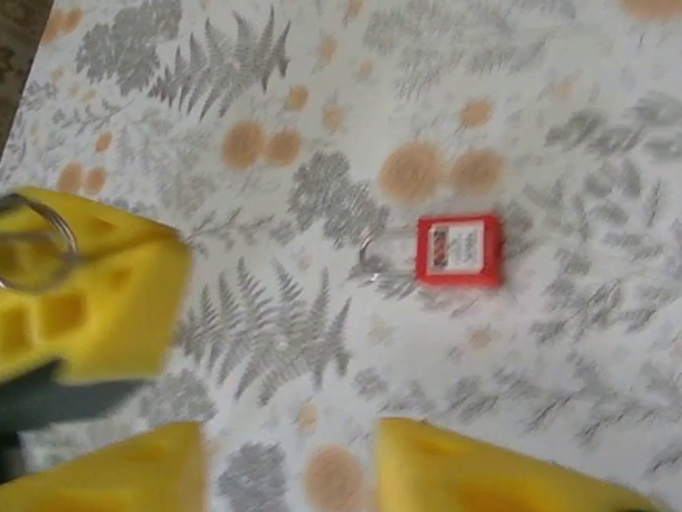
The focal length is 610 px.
What depth does the camera see point (626, 267) at? Reply in plain English.
About 32 cm from the camera.
Depth-wise, which is further back, point (120, 39) or point (467, 92)? Reply in plain English.
Point (120, 39) is farther.
Estimate depth: point (262, 247). Reply in plain English.
43 cm.
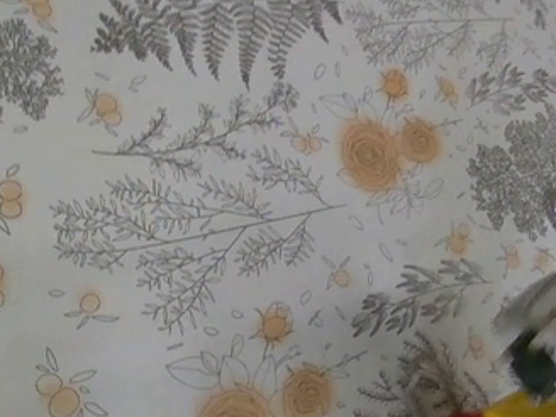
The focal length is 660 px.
What depth does the camera see point (222, 134) at? Reply in plain English.
About 34 cm from the camera.
Depth-wise, which is further back, point (5, 294) or point (212, 7)? Reply in plain English.
Point (212, 7) is farther.
Estimate depth: point (200, 11). Reply in plain English.
36 cm.
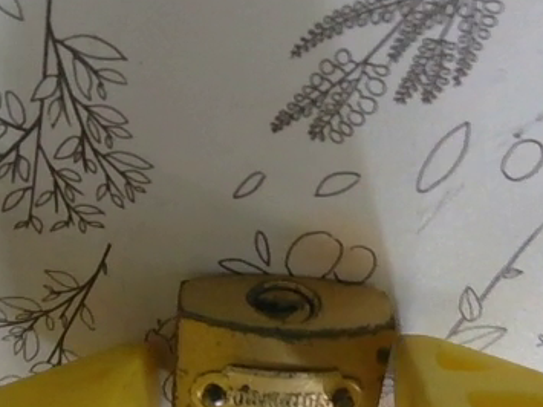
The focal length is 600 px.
What depth does the camera see point (519, 345) at? Reply in plain English.
About 10 cm from the camera.
Estimate depth: point (65, 294). Reply in plain English.
9 cm.
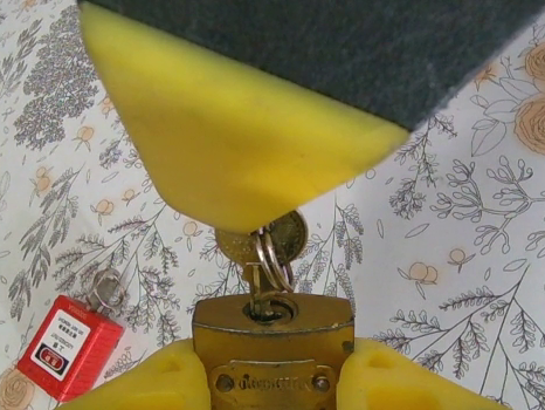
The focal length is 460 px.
What depth does the camera see point (59, 198) at? Reply in plain English.
About 31 cm from the camera.
Estimate depth: point (280, 134). Reply in plain English.
5 cm.
